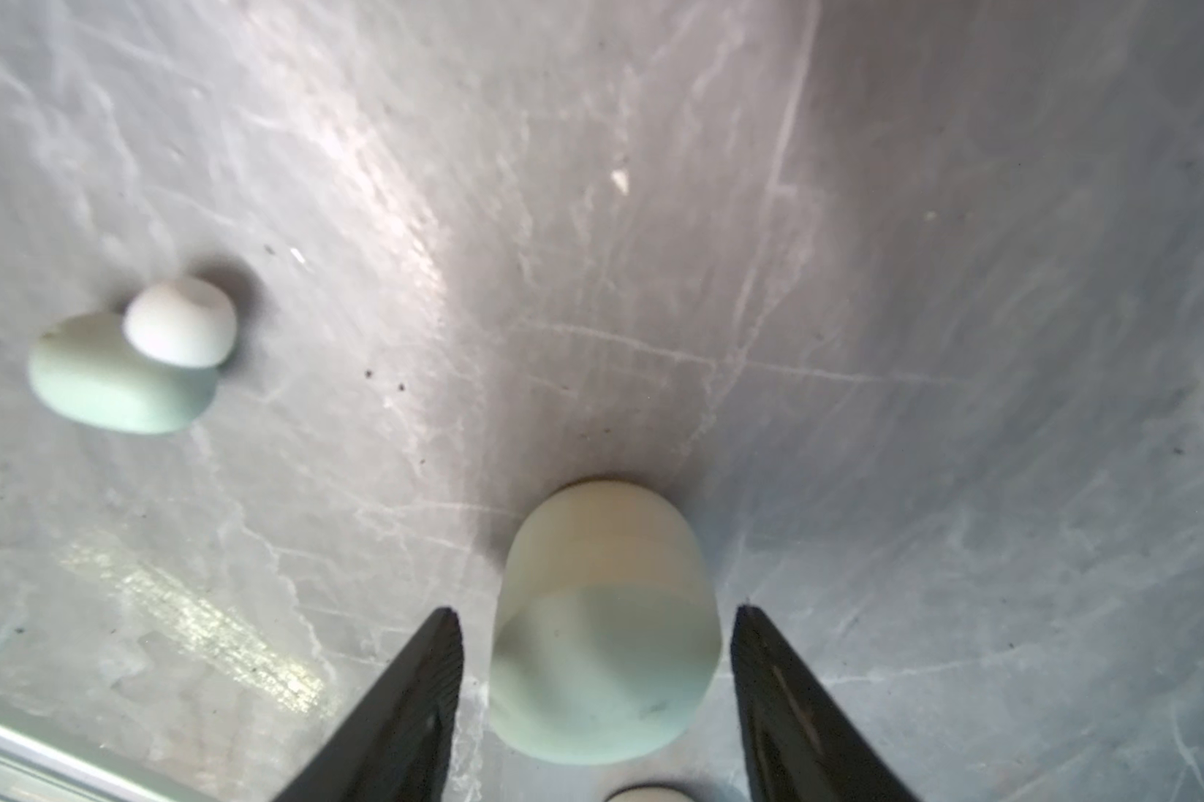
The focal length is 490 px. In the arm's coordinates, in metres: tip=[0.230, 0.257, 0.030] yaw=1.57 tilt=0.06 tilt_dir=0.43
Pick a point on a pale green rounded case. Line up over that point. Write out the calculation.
Pale green rounded case: at (602, 635)
Going straight down, the gripper lands at: (589, 555)
Error right in the picture ≈ 0.002 m
Error up in the picture ≈ 0.018 m, ignoring height (the point only appears below the landing spot because of the viewpoint)
Picture right, in the arm's axes = (cos(yaw), sin(yaw)) = (cos(1.57), sin(1.57)) = (0.001, 1.000)
Picture up, in the arm's axes = (-sin(yaw), cos(yaw)) = (-1.000, 0.001)
Move = error right × picture right + error up × picture up = 0.002 × (0.001, 1.000) + 0.018 × (-1.000, 0.001) = (-0.018, 0.002) m
New position = tip + move = (0.230, 0.257) + (-0.018, 0.002) = (0.212, 0.259) m
Length of the move = √((-0.018)² + 0.002²) = 0.018 m
Lined up before moving (within 0.02 m)? 0.018 < 0.02, so yes
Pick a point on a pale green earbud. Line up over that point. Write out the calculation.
Pale green earbud: at (130, 364)
Going straight down, the gripper lands at: (589, 555)
Error right in the picture ≈ -0.063 m
Error up in the picture ≈ 0.056 m
Picture right, in the arm's axes = (cos(yaw), sin(yaw)) = (cos(1.57), sin(1.57)) = (0.001, 1.000)
Picture up, in the arm's axes = (-sin(yaw), cos(yaw)) = (-1.000, 0.001)
Move = error right × picture right + error up × picture up = -0.063 × (0.001, 1.000) + 0.056 × (-1.000, 0.001) = (-0.056, -0.063) m
New position = tip + move = (0.230, 0.257) + (-0.056, -0.063) = (0.174, 0.194) m
Length of the move = √((-0.056)² + (-0.063)²) = 0.084 m
Lined up before moving (within 0.02 m)? 0.084 ≥ 0.02, so no
